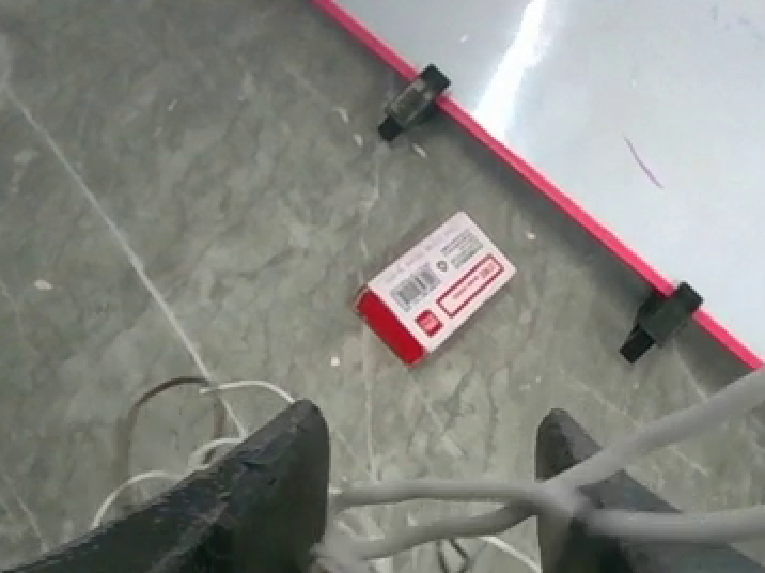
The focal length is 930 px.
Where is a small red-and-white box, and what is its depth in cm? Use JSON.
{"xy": [441, 281], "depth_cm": 38.5}
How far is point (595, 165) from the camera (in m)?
0.425
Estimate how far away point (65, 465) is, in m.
0.292
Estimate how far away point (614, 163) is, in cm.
42.5
